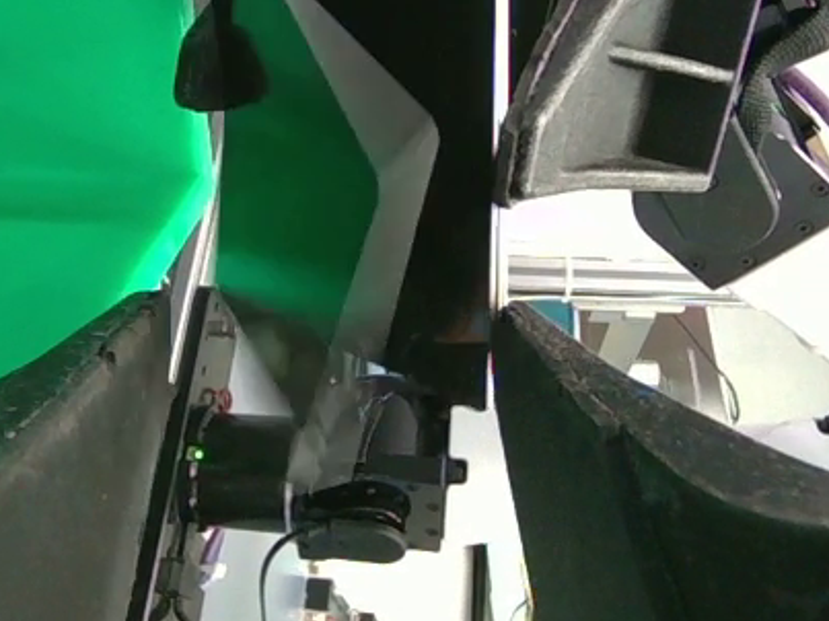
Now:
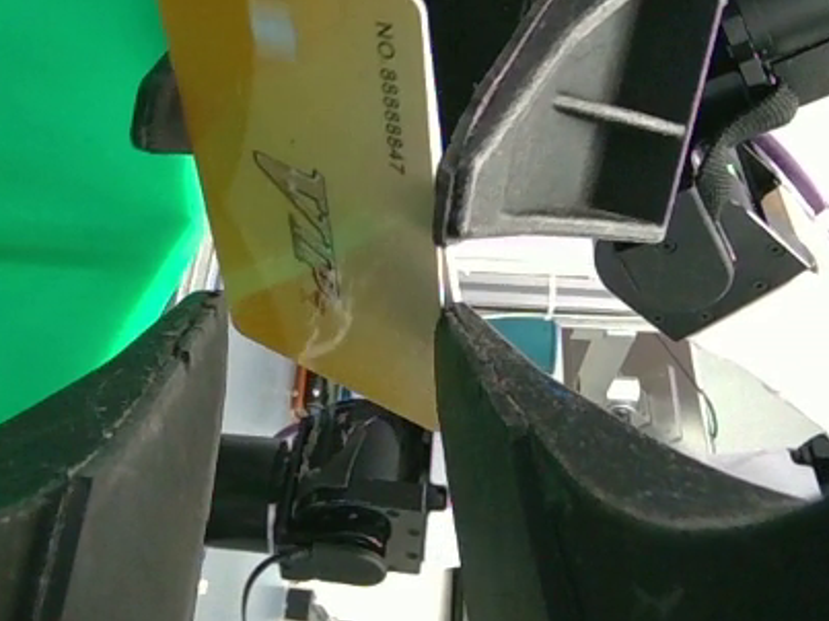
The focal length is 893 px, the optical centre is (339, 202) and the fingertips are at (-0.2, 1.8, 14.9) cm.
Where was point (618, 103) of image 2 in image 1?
[669, 51]
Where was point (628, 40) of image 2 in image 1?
out of view
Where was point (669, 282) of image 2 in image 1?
[710, 222]
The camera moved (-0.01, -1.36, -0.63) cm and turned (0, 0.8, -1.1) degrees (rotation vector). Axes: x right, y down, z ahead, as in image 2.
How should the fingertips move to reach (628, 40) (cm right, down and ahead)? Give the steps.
Same point in image 1: out of view, so can't triangulate
Estimated depth ≈ 18.3 cm
Right of the camera = (x − centre x) × depth ÷ focal length = (628 − 339) × 18.3 ÷ 893 = 5.9 cm
Down from the camera = (y − centre y) × depth ÷ focal length = (40 − 202) × 18.3 ÷ 893 = -3.3 cm
From the fingertips = (right, down, depth) − fingertips = (5.9, -3.3, 18.3) − (-0.2, 1.8, 14.9) = (6.1, -5.1, 3.4) cm
Would closing now pinch that exact spot? no
